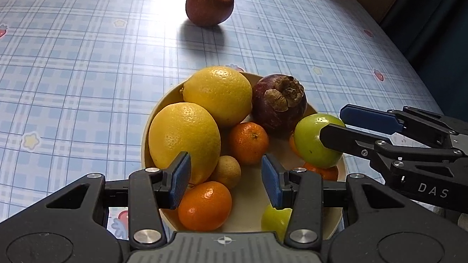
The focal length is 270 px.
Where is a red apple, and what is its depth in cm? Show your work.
Pixel: (210, 4)
Edges: (185, 4), (234, 4)
Apparent size = 234 − 185 = 49 px
True size ≈ 6.4 cm
Depth = focal length × true size / apparent size = 270 × 6.4 / 49 = 35.3 cm
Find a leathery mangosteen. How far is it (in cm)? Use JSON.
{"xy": [279, 102], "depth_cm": 23.1}
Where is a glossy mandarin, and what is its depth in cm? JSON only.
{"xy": [205, 205], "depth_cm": 17.2}
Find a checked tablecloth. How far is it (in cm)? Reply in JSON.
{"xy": [54, 54], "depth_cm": 25.4}
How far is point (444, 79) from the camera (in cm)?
48.3
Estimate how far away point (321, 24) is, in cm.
48.2
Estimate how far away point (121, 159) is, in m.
0.21
